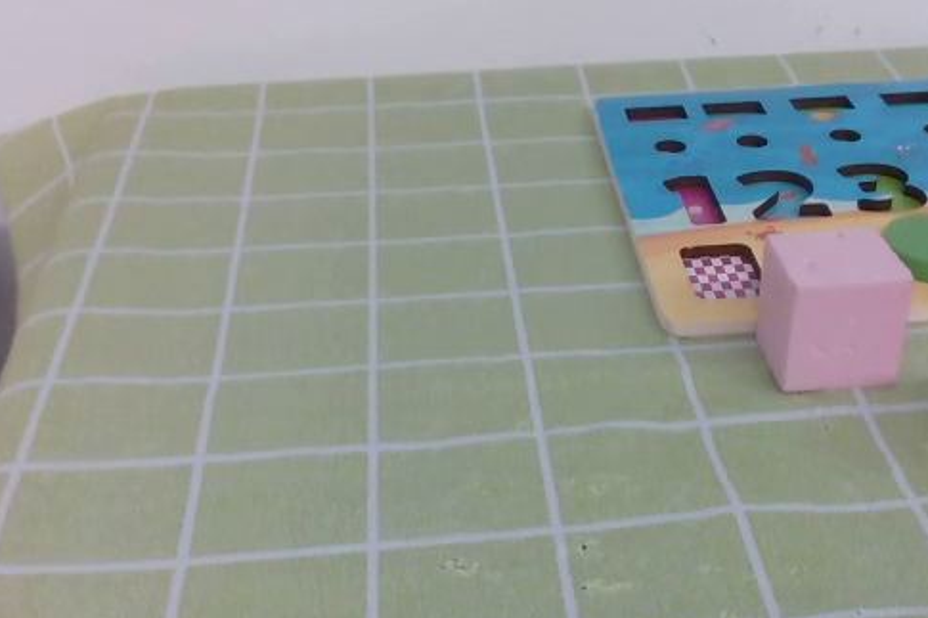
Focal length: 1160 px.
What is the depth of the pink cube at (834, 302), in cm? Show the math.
Physical size ≈ 4.7 cm
Edge pixels: (831, 232), (839, 387)
Size in the image = √((839 − 831)² + (387 − 232)²) = 155 px
Depth = focal length × physical size / size in the image = 1160 × 4.7 / 155 = 35.2 cm
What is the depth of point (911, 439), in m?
0.34
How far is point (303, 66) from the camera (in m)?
0.54
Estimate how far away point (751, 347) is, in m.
0.37
